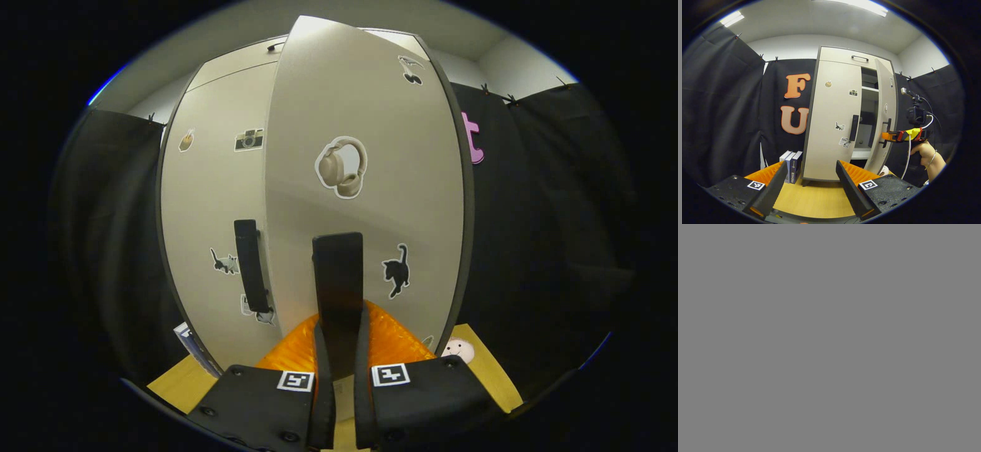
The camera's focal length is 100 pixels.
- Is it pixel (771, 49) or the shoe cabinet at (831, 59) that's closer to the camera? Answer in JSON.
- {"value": "shoe cabinet at (831, 59)"}
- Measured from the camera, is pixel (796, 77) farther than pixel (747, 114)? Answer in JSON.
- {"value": true}
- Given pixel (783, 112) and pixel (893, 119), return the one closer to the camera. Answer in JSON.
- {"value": "pixel (893, 119)"}
